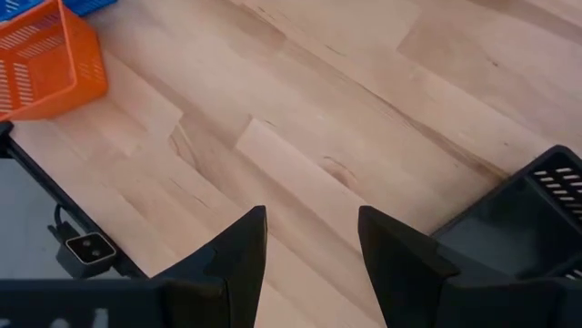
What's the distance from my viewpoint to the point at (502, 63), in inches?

I'd estimate 10.6 in.

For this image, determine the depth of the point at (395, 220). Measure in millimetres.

The camera is 90 mm from the point at (395, 220).

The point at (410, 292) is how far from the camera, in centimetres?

It's about 7.1 cm away.

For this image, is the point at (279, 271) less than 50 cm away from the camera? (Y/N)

Y

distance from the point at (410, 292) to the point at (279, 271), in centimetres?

Best guess: 27.1 cm.

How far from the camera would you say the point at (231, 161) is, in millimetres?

I'd say 342 mm.

